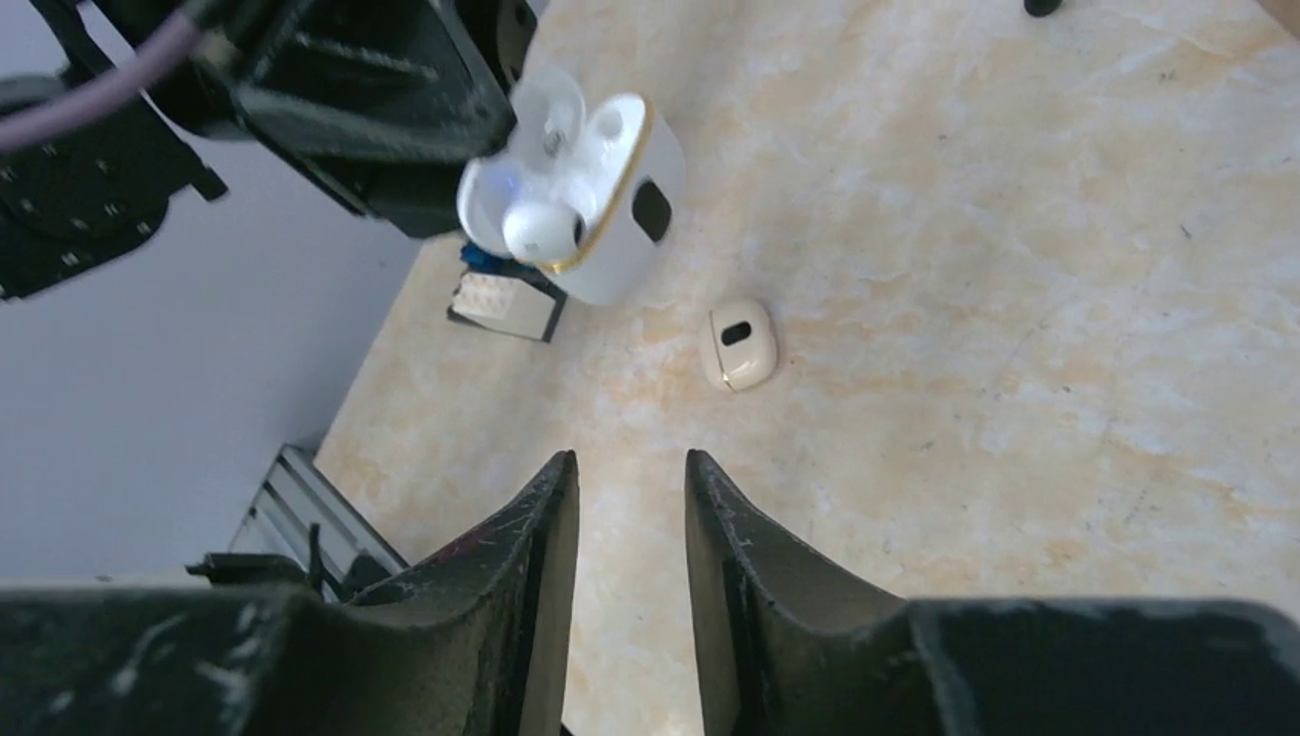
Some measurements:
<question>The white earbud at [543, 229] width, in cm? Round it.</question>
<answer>2</answer>
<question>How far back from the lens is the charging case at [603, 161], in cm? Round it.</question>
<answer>17</answer>
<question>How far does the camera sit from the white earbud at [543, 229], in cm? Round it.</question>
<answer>15</answer>
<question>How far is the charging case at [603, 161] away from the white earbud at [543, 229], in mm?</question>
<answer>30</answer>
